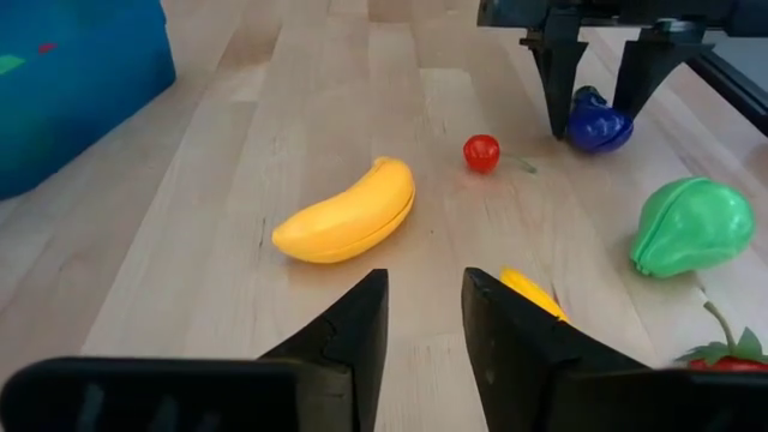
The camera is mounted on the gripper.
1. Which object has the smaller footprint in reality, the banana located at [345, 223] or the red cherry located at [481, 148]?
The red cherry.
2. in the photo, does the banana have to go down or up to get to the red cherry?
Up.
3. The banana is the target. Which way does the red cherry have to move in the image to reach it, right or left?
Left.
